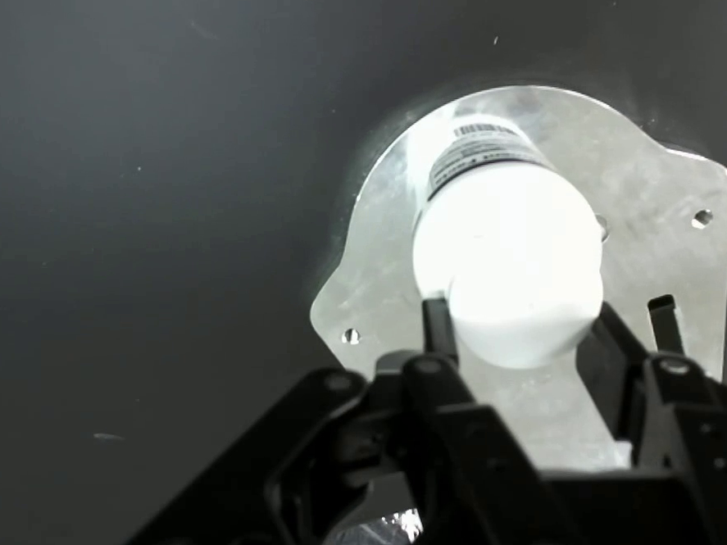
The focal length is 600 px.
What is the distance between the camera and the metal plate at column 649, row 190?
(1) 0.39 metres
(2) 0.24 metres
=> 2
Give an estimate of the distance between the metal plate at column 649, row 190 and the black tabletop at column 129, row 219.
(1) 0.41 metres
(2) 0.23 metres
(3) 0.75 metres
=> 2
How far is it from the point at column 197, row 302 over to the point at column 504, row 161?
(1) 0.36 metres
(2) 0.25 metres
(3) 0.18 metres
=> 3
